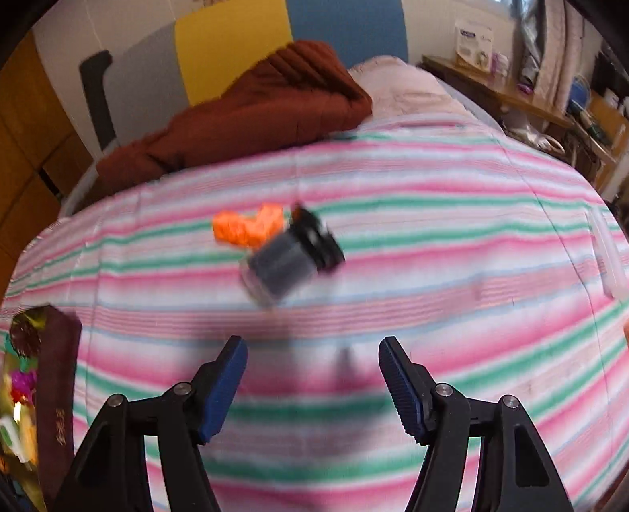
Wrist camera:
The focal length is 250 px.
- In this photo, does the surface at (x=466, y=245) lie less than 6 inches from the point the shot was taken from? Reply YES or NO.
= NO
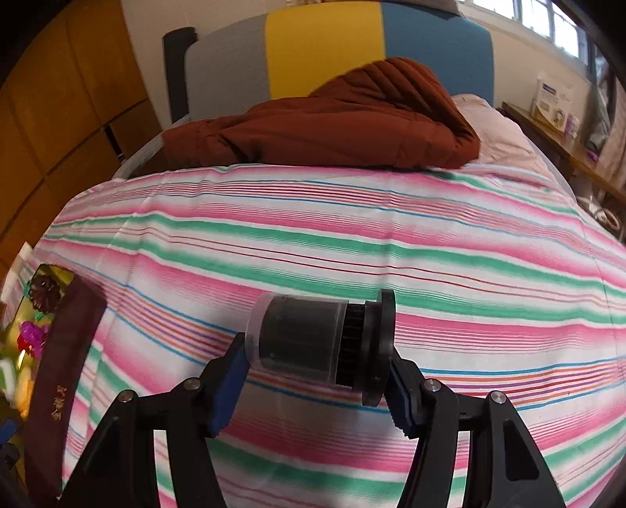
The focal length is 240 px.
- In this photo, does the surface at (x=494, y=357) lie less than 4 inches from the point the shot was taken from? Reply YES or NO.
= NO
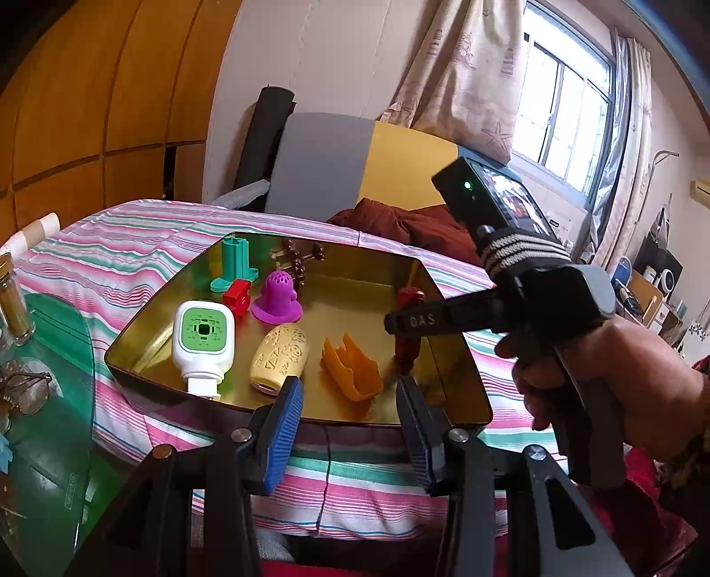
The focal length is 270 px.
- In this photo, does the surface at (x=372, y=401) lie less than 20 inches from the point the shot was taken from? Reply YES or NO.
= YES
